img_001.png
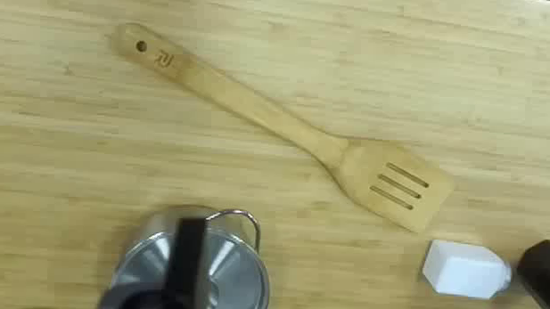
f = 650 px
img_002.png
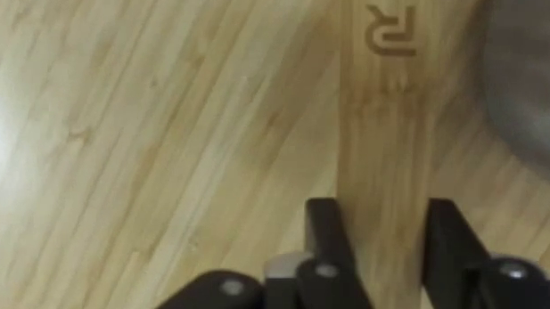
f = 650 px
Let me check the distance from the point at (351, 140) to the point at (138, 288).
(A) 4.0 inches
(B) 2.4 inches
(A)
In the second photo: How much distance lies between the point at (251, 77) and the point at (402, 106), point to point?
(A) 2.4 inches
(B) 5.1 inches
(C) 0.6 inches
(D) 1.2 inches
(A)
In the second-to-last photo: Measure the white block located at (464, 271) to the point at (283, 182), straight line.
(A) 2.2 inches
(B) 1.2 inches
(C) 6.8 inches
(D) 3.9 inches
(C)
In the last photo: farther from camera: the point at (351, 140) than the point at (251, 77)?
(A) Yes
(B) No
(B)
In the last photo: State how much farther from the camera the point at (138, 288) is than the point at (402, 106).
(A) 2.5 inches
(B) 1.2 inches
(A)
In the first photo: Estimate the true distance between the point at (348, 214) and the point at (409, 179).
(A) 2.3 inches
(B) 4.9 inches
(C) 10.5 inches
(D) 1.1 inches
(A)
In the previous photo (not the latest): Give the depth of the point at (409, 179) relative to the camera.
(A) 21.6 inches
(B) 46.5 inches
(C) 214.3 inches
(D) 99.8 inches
(A)
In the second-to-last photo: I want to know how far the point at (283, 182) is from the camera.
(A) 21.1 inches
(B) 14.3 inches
(A)
